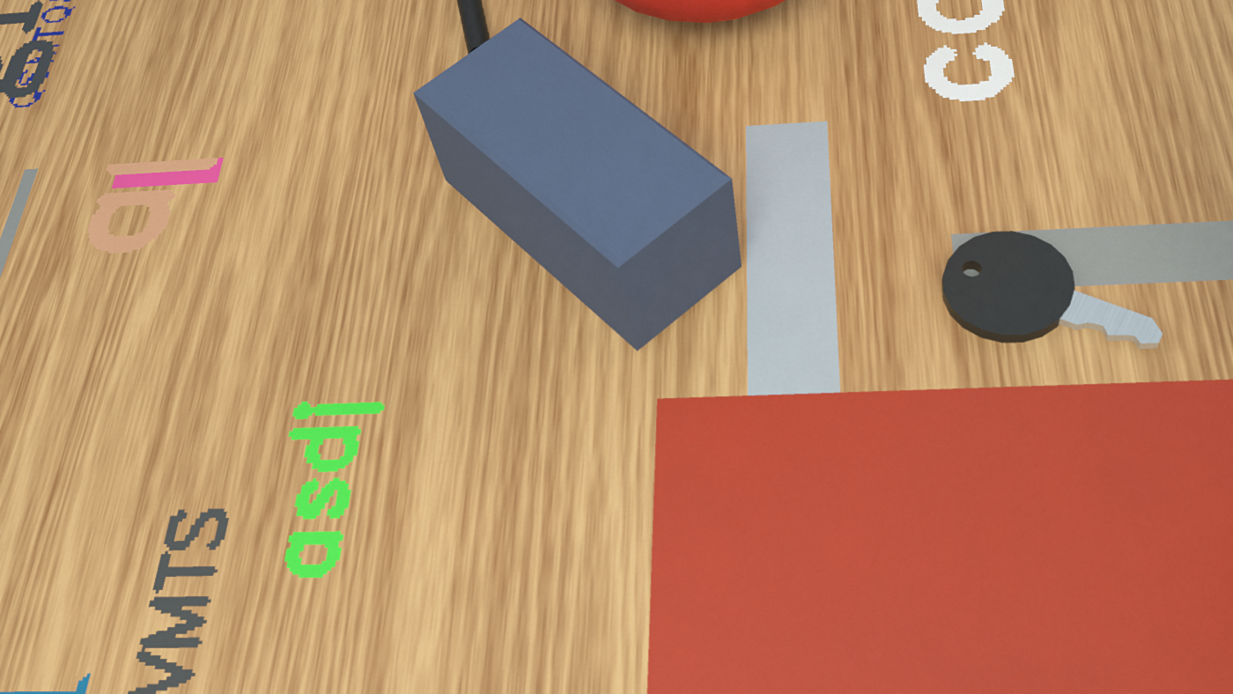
Q: I want to know how far the block at x=583, y=180 is from the camera.
A: Approximately 283 mm.
Q: If I'm looking through this camera, how far away is the key at x=1029, y=294?
A: Approximately 288 mm.
Q: From the camera, how far is the point at x=423, y=471?
A: Approximately 288 mm.
